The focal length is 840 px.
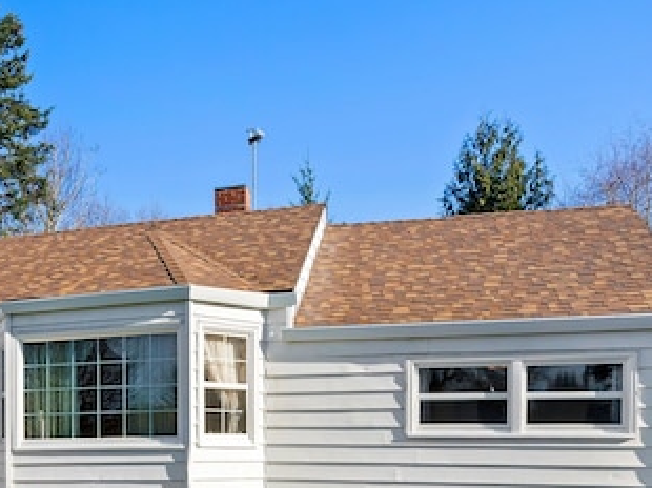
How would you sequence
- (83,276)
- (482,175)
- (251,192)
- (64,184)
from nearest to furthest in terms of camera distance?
(83,276) < (251,192) < (482,175) < (64,184)

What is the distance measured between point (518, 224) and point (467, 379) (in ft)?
12.4

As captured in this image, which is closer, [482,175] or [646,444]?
[646,444]

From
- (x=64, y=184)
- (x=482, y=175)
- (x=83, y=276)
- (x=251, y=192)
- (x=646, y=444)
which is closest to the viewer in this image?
(x=646, y=444)

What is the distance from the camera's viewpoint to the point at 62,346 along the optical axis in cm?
1064

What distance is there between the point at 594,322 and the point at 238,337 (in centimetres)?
441

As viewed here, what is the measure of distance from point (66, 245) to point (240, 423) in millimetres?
5408

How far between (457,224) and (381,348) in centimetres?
375

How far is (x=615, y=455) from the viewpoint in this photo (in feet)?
32.7

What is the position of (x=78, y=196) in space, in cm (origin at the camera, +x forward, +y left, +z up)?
(3468, 1030, 194)

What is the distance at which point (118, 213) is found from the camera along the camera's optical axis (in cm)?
3597

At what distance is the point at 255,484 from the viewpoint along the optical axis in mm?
10659

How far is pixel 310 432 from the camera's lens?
35.5ft

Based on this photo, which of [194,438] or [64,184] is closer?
[194,438]

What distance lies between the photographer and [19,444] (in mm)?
10511

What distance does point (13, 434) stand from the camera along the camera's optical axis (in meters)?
10.5

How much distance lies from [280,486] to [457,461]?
2334 millimetres

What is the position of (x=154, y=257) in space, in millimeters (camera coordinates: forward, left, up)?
(11562, 2392, -199)

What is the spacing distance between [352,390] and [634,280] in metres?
3.91

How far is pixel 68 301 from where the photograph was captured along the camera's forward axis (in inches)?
412

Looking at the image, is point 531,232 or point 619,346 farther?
point 531,232

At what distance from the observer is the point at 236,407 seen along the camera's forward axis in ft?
35.2

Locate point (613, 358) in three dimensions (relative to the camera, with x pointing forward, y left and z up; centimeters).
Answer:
(1015, -343, -139)
